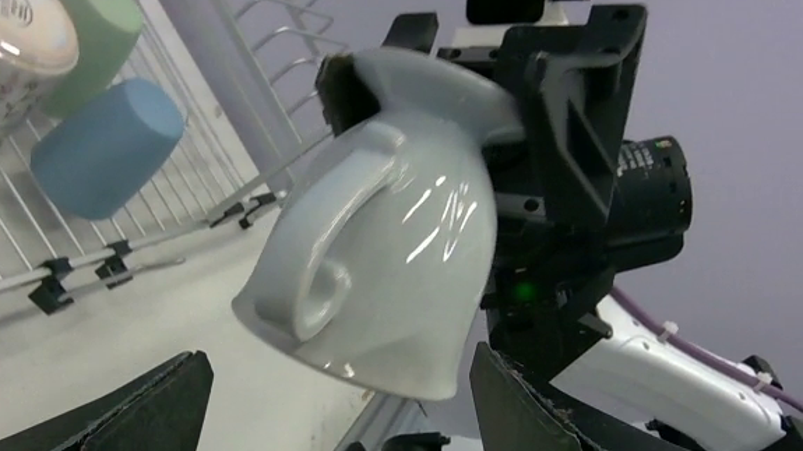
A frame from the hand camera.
For the light blue tumbler located at (106, 150) to reach the location of the rack located at (236, 39), what distances along the camera's left/right, up/down and forward/back are needed? No need to be exact.
Right: 0.08 m, up: 0.11 m, forward: 0.06 m.
From the pale green tumbler located at (106, 17), is the light blue tumbler located at (106, 150) down or up in the frame?
Down.
Would a person carrying the pale green tumbler located at (106, 17) over to the rack located at (236, 39) have to move it toward the right or the left side of the photo?
Right.
